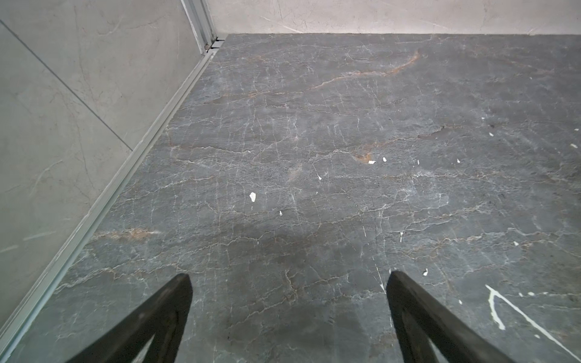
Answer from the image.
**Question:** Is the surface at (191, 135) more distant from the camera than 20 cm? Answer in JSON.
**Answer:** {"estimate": true}

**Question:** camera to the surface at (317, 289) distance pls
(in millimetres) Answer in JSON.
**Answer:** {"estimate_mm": 158}

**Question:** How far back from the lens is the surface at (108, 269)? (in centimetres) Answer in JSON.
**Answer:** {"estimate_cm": 17.9}

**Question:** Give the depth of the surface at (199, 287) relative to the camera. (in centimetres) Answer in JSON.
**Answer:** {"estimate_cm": 16.6}

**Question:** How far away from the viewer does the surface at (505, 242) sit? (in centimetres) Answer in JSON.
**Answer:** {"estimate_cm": 16.3}

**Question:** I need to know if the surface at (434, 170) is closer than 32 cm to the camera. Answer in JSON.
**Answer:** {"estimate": true}

